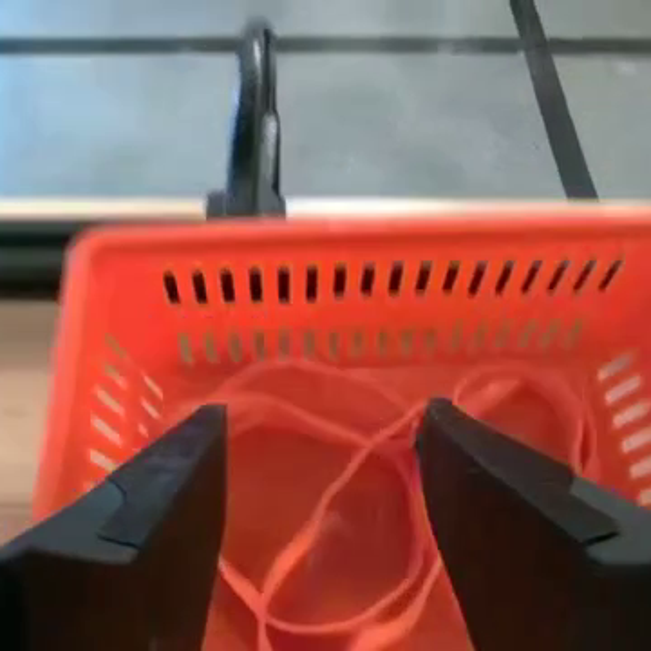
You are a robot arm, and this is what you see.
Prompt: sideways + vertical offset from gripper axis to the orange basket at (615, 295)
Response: 7.9 centimetres to the right, then 0.9 centimetres up

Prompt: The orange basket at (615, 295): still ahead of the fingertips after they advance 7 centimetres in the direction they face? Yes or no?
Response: no

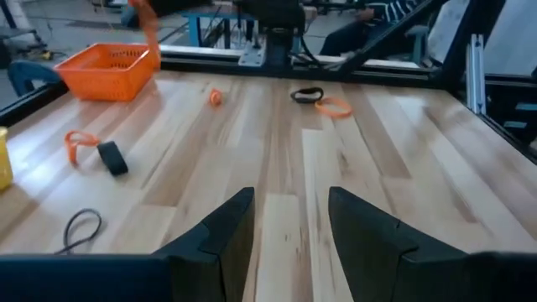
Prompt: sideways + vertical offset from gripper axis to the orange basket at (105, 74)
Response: 26.6 centimetres to the left, then 2.8 centimetres up

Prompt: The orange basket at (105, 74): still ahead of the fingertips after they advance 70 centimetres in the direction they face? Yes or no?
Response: no

